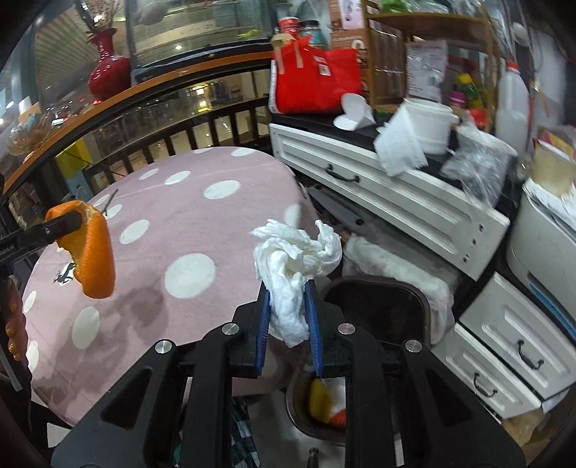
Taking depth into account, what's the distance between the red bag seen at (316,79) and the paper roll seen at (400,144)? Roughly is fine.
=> It's about 325 mm.
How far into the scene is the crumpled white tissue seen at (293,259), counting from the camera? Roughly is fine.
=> Close to 114 mm.
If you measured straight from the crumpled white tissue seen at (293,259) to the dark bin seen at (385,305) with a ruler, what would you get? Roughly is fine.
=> ~384 mm
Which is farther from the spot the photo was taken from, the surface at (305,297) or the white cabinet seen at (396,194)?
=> The white cabinet seen at (396,194) sits farther back.
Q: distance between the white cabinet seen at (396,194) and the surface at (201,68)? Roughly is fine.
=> Just about 677 mm.
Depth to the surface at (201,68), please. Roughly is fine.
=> The depth is 519 mm.
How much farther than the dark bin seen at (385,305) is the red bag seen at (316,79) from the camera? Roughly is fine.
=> 86 mm farther.
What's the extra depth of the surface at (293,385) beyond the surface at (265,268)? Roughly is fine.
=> The gap is 151 mm.
